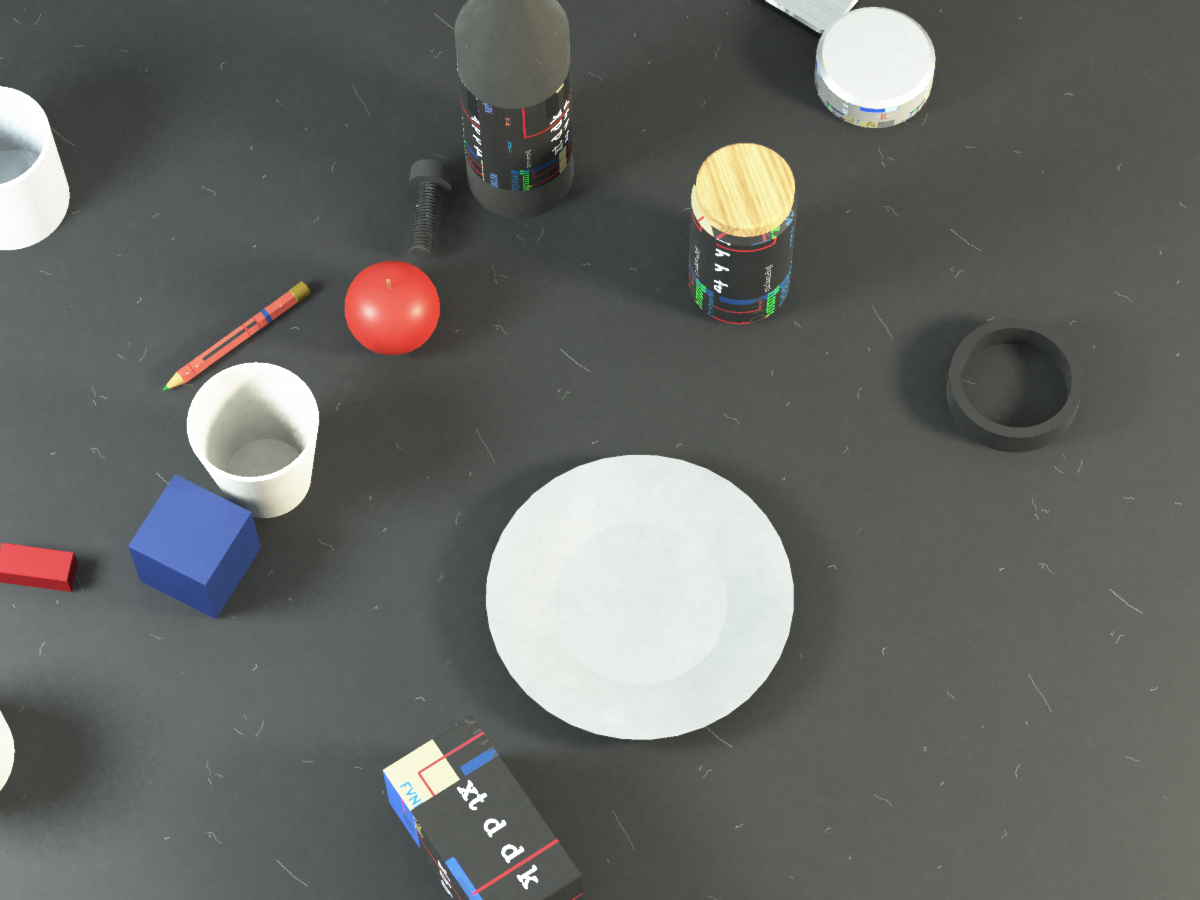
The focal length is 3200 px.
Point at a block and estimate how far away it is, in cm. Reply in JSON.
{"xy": [37, 567], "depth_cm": 213.6}
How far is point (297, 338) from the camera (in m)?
2.229
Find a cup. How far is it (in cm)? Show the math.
Location: (256, 436)
Edge pixels: (218, 373), (304, 494)
Size in pixels = √((304 − 218)² + (494 − 373)²) = 148 px
Physical size ≈ 10.1 cm
Distance = focal length × physical size ÷ size in pixels = 3200 × 10.1 ÷ 148 = 218.4 cm
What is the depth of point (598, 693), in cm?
210.6
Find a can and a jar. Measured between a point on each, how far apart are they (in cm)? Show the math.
Can: at (874, 67), depth ≈ 227.8 cm
Jar: at (742, 233), depth ≈ 211.3 cm
Offset in the image plane ≈ 16.4 cm
Depth offset = 227.8 − 211.3 = 16.5 cm
Distance = √(offset in the image plane² + depth offset²) = √(16.4² + 16.5²) = 23.3 cm
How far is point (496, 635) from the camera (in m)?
2.114
